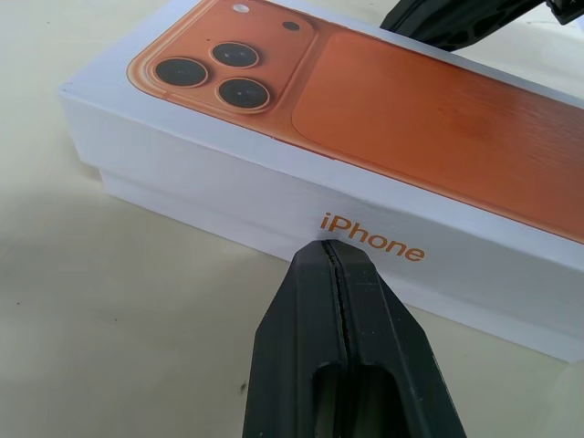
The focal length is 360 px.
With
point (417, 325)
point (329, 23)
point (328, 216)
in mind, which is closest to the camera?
point (417, 325)

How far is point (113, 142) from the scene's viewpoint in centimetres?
9.3

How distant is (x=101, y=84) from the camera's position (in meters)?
0.091

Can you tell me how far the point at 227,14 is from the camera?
12.5cm

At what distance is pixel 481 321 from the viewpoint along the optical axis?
0.105m

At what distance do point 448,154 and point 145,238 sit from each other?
0.089 meters

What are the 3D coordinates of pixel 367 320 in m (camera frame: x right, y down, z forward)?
(0.013, 0.017, 0.062)

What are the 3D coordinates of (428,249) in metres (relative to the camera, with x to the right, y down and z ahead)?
(0.034, 0.007, 0.088)

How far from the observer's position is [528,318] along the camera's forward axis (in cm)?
9.7

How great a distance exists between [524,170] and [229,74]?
8.6cm

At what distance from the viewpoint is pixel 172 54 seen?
0.103 meters

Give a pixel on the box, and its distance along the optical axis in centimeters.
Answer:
[228, 214], 10.0 centimeters

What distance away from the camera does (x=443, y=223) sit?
8.0 centimetres

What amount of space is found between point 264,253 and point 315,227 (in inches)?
0.95

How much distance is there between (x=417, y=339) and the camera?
0.062 metres

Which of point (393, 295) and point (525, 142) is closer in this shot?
point (393, 295)

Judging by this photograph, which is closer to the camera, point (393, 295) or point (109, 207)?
point (393, 295)

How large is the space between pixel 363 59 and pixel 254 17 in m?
0.042
